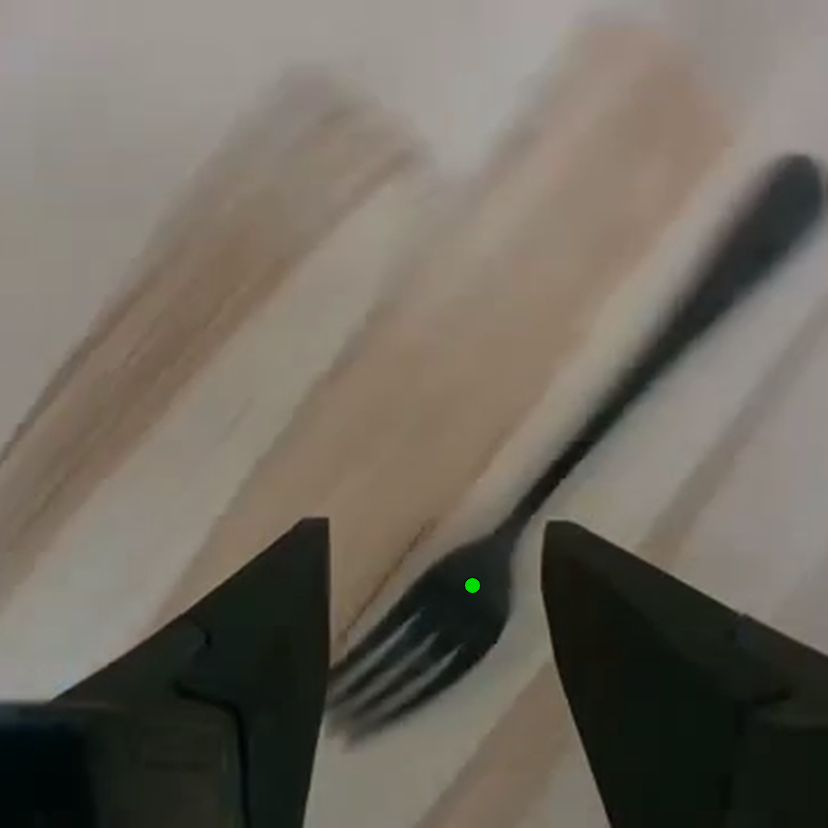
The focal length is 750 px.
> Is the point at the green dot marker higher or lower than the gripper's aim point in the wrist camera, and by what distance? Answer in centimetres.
Down 3.7 centimeters
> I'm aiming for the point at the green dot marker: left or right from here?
Right
